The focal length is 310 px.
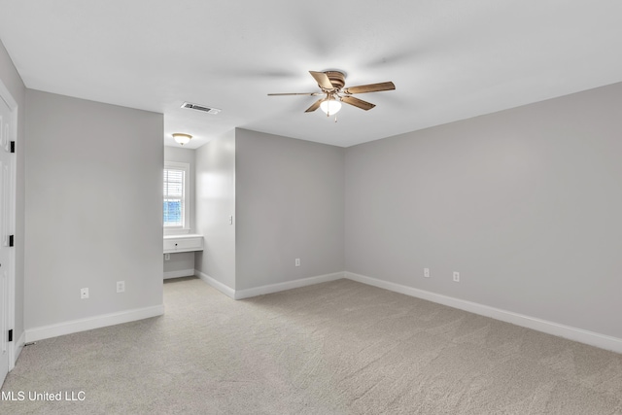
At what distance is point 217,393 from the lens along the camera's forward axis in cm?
217

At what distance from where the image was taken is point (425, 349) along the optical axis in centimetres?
284

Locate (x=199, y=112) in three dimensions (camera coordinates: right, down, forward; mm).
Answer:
(-1317, -1127, 3660)

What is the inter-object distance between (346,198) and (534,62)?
354cm

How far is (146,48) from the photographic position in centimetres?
220

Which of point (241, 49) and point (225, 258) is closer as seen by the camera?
point (241, 49)

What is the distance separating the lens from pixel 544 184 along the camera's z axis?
10.7 ft

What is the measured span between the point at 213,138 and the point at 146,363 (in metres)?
3.42

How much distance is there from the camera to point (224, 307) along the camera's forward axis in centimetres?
399

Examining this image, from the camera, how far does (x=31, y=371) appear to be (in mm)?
2412

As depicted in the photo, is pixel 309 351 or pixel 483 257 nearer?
pixel 309 351

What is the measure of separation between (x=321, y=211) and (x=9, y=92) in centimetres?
398

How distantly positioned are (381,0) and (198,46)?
1.27 m

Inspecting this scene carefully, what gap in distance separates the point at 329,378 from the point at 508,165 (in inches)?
118

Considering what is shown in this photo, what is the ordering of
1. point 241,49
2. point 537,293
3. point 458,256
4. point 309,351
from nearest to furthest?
point 241,49 < point 309,351 < point 537,293 < point 458,256

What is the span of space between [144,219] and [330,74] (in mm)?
2656

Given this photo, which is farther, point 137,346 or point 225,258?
point 225,258

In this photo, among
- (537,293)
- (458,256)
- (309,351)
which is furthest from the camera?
(458,256)

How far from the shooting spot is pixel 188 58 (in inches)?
92.8

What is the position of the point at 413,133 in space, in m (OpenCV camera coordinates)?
(1.50, -1.08, 4.52)

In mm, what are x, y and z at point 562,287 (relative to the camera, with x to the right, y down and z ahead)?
(2556, 811, 3146)

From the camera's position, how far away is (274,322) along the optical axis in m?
3.50

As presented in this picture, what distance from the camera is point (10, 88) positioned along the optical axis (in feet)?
7.86
